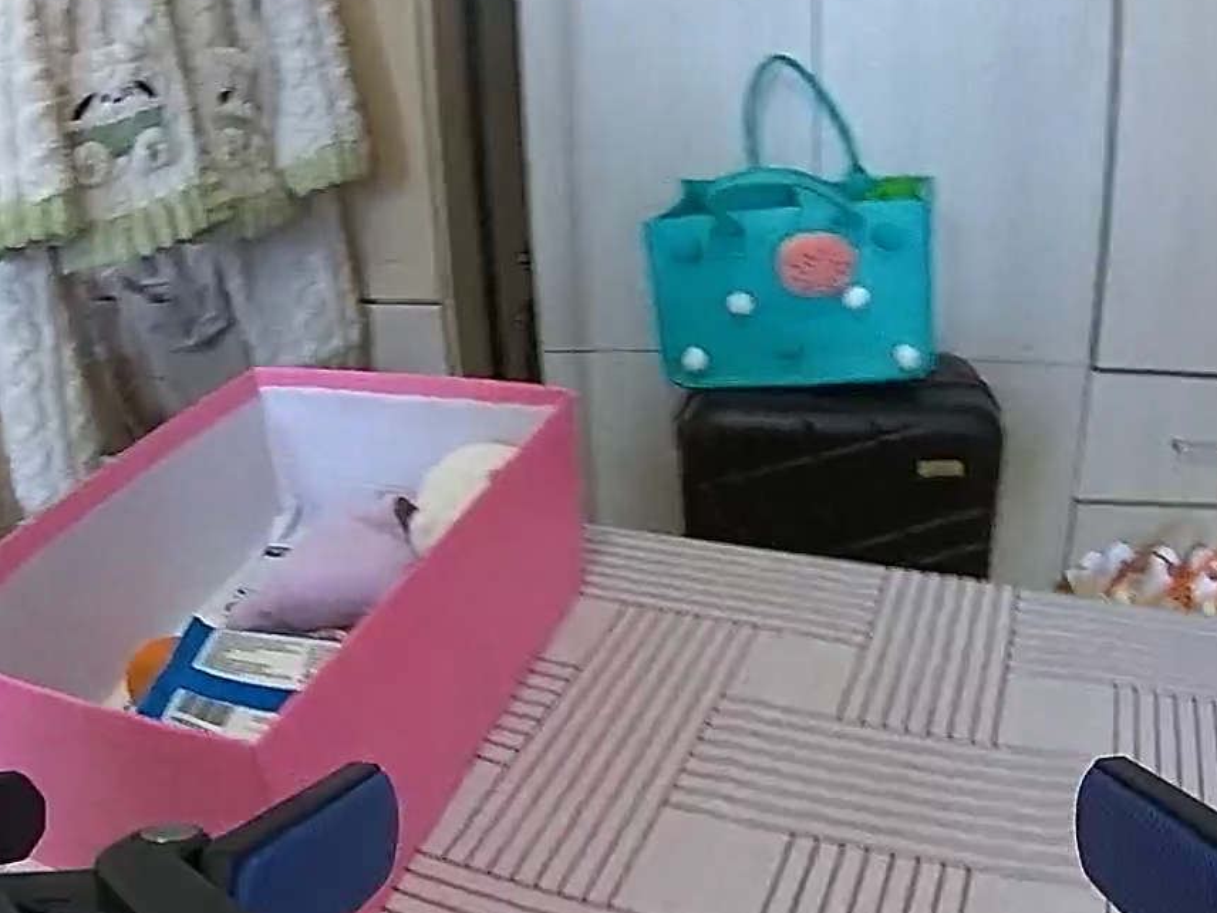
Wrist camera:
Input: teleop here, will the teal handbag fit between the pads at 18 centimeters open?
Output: no
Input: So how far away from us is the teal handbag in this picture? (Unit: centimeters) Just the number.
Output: 107.5
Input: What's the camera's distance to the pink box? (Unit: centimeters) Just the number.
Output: 39.8
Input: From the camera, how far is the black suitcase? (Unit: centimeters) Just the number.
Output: 112.3
